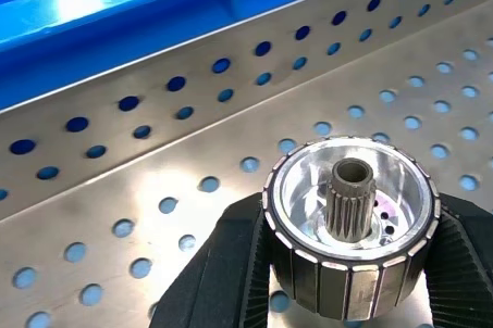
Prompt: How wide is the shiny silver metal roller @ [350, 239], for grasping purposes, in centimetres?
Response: 3.1

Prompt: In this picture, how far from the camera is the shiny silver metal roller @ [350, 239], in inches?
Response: 3.4

